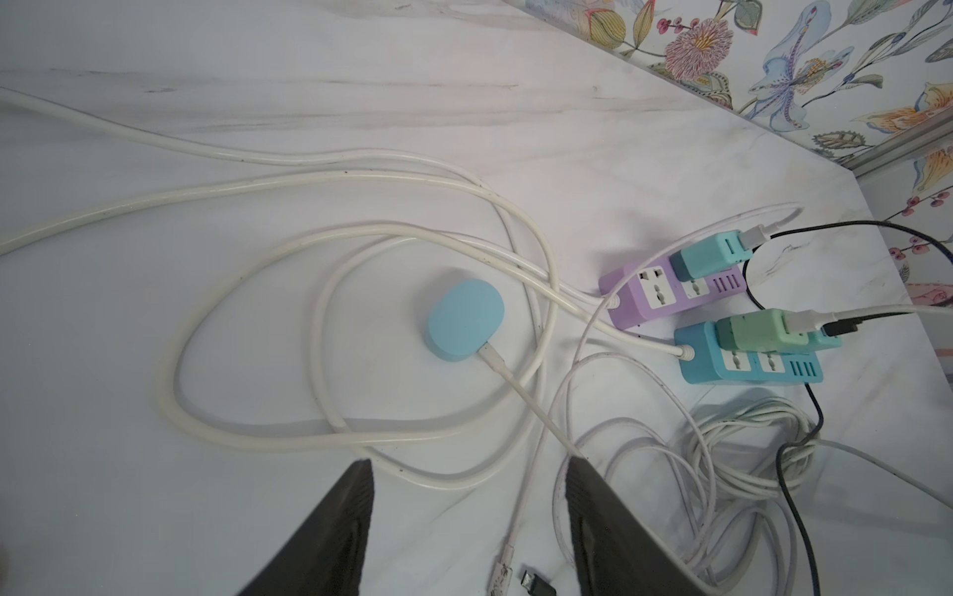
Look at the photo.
Question: If the camera image were accidentally flipped horizontally once, which side of the gripper would the purple power strip located at <726, 284> be on, right or left?
Answer: Left.

Question: Suppose the image is mirrored so that its top and bottom trade places. Is the purple power strip located at <726, 284> then on the left or right side?
Answer: Right.

